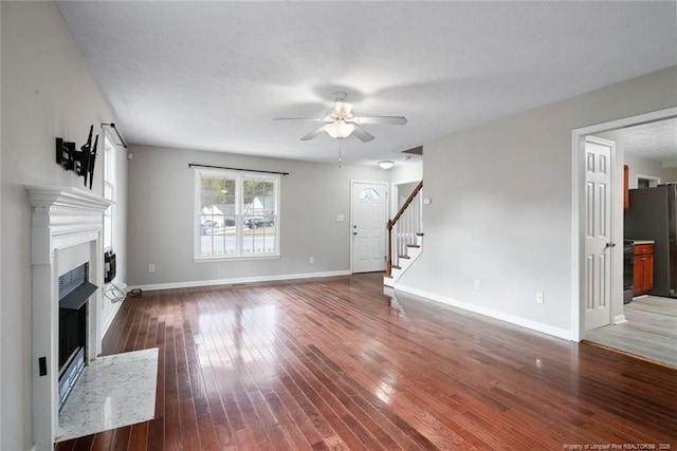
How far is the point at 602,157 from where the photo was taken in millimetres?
3789

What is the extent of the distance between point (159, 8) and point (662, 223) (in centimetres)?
738

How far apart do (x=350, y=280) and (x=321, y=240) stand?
3.67 feet

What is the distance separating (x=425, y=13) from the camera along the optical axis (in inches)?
81.0

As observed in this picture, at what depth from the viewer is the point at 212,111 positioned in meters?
3.89

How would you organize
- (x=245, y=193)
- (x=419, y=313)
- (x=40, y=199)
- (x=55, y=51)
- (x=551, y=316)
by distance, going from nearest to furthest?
(x=40, y=199) < (x=55, y=51) < (x=551, y=316) < (x=419, y=313) < (x=245, y=193)

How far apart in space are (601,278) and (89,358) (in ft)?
17.4

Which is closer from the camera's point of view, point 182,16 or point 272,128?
point 182,16

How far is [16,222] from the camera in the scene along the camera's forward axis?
1535mm

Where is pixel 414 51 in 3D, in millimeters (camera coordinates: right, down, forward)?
(587, -1354, 2514)

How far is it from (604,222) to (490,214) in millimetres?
1214

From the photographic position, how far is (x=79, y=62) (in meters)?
2.56

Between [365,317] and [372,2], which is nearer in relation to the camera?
[372,2]

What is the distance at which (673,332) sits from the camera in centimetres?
359

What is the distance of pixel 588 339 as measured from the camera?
134 inches

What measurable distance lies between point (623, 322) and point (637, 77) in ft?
9.29

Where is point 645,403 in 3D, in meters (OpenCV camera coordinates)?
(2.09, 1.21, 2.20)

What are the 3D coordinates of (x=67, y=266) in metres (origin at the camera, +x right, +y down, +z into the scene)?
(-1.83, 0.28, 2.19)

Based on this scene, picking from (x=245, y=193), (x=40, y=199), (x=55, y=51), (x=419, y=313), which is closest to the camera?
(x=40, y=199)

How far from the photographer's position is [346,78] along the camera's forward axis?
118 inches

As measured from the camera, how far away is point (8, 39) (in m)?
1.45

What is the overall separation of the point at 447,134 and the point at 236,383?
4301mm

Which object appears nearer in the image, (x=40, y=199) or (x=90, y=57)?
(x=40, y=199)
